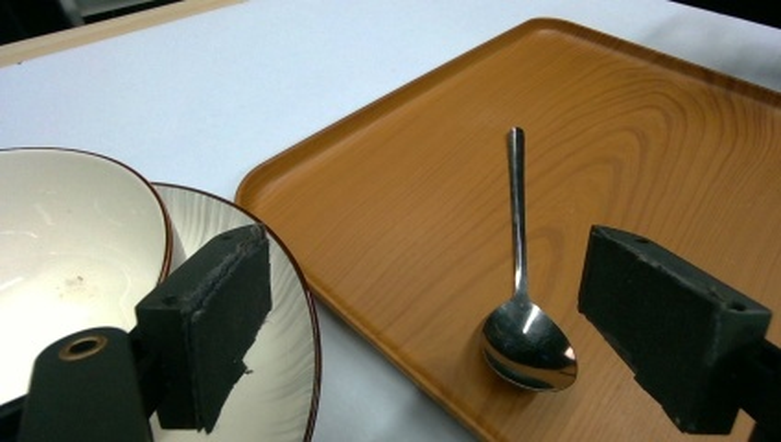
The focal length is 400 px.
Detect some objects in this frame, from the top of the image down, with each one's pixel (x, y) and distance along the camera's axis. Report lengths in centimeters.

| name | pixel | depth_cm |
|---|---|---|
| brown wooden tray | [395, 214] | 22.1 |
| white bowl | [83, 236] | 14.1 |
| metal spoon | [522, 343] | 15.1 |
| white bowl | [277, 398] | 13.6 |

